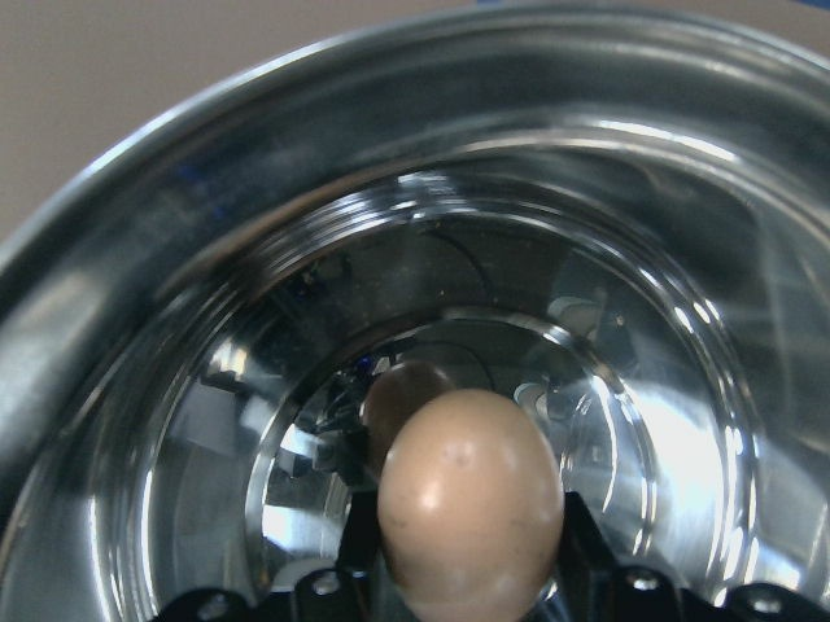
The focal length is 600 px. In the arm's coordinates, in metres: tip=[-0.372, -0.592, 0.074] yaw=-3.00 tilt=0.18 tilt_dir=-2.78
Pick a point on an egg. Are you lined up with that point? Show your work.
Egg: pixel (470, 504)
Where the gripper would land: (464, 528)
Gap right in the picture ≈ -0.007 m
Gap up in the picture ≈ 0.020 m
Picture right, in the arm's axes = (cos(yaw), sin(yaw)) = (cos(-3.00), sin(-3.00)) = (-0.990, -0.141)
Picture up, in the arm's axes = (-sin(yaw), cos(yaw)) = (0.141, -0.990)
Move = gap right × picture right + gap up × picture up = -0.007 × (-0.990, -0.141) + 0.020 × (0.141, -0.990) = (0.010, -0.019) m
Target = tip + move = (-0.372, -0.592) + (0.010, -0.019) = (-0.362, -0.611) m
Distance to move = √(0.010² + (-0.019)²) = 0.021 m
Lined up (within 0.02 m)? 0.021 ≥ 0.02, so no
